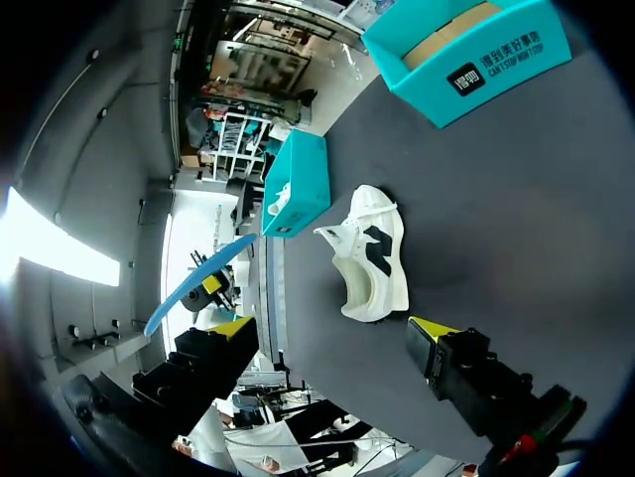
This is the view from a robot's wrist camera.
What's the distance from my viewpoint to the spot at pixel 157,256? It's about 3.569 m away.
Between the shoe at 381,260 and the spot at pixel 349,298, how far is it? Around 0.094 m.
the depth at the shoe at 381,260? It's roughly 0.373 m from the lens.
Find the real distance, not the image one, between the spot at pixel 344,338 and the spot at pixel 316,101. Just about 3.630 m.
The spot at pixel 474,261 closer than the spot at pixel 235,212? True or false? true
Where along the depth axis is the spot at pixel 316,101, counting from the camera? Depth: 2.954 m.
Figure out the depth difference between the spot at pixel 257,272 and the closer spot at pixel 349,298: The spot at pixel 257,272 is 1.253 m farther back.
